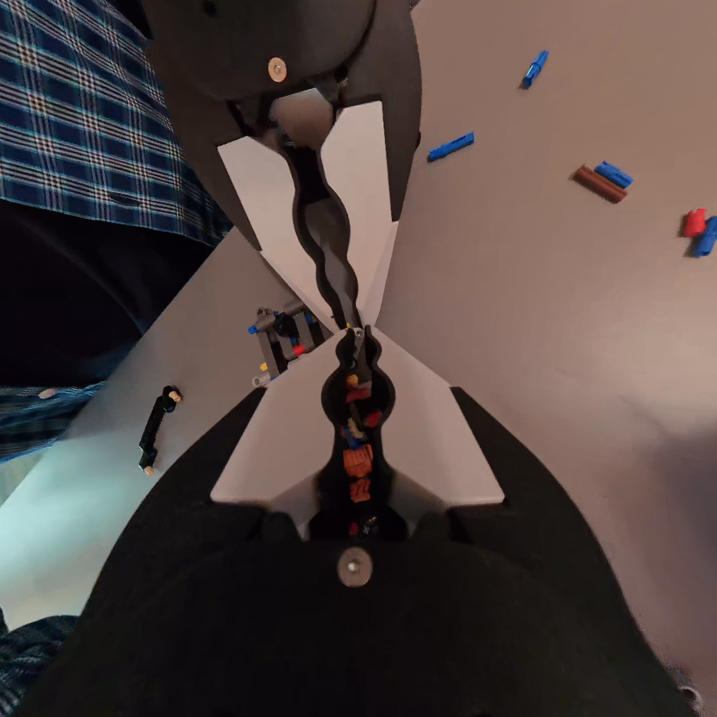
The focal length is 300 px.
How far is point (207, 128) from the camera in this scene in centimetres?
11.3

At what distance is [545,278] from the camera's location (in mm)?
149

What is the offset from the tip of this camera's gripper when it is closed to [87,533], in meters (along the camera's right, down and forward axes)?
(-0.288, 0.201, 0.168)

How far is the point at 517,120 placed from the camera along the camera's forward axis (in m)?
0.155

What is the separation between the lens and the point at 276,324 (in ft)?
0.617

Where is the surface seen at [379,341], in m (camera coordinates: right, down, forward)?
(0.008, -0.007, 0.118)

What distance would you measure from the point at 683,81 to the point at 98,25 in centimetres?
33.1

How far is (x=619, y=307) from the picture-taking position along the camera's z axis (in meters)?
0.137

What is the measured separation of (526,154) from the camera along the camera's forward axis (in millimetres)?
153

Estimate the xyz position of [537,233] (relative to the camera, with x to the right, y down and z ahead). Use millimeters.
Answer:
(90, -62, 151)

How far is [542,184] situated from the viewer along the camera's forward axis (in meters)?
0.150

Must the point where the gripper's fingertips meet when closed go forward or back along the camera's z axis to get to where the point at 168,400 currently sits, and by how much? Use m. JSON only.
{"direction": "forward", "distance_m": 0.103}

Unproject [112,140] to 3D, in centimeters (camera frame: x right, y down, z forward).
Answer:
(-15.5, -13.7, 18.9)

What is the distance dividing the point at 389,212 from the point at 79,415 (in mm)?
401

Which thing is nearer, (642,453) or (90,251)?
(642,453)

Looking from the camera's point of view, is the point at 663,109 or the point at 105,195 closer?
the point at 663,109

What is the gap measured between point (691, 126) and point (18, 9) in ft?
1.090

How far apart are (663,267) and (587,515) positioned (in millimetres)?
116

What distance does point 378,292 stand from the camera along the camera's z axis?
0.149 meters

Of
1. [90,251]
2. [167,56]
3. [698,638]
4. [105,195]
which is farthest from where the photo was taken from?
[90,251]

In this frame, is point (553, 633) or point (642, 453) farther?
point (642, 453)

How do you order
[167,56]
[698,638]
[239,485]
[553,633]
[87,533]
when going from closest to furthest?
1. [553,633]
2. [239,485]
3. [167,56]
4. [698,638]
5. [87,533]

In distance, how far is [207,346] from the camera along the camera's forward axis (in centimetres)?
25.0

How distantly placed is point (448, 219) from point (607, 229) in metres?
0.074

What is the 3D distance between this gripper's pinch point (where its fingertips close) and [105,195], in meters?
0.186

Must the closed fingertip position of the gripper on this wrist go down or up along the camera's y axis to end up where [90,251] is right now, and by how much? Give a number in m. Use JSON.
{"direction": "up", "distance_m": 0.065}

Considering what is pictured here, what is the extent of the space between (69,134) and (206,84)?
0.467 ft
